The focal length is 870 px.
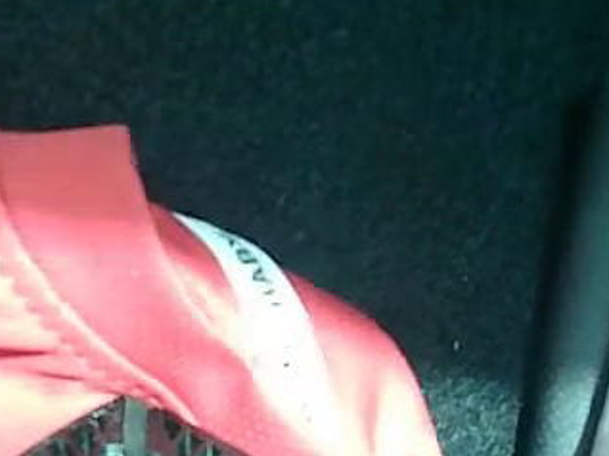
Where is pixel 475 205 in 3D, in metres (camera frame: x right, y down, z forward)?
(0.027, -0.003, 0.143)

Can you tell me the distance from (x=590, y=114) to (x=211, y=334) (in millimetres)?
72

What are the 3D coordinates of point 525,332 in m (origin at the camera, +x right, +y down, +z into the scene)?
(0.035, 0.017, 0.144)

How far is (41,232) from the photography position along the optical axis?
0.344ft

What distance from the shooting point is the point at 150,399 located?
0.115 metres

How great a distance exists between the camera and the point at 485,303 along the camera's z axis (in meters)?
0.143

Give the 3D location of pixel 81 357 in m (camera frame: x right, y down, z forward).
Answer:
(-0.029, 0.017, 0.111)

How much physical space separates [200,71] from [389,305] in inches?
1.86

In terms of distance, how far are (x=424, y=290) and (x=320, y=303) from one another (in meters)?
0.027

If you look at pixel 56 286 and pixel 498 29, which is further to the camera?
pixel 498 29

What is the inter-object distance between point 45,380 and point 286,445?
0.034 m

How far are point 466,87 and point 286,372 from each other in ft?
0.184

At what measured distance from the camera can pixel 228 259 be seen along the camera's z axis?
0.115 meters

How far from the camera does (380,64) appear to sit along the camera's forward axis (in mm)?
140

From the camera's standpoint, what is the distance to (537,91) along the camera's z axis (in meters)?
0.144

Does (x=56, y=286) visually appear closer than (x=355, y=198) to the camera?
Yes

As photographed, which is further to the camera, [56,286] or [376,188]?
[376,188]

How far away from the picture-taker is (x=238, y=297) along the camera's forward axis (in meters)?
0.114

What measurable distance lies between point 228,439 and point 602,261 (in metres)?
0.063

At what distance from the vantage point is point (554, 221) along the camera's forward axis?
5.71 inches

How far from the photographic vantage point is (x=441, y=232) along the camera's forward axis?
5.59 inches
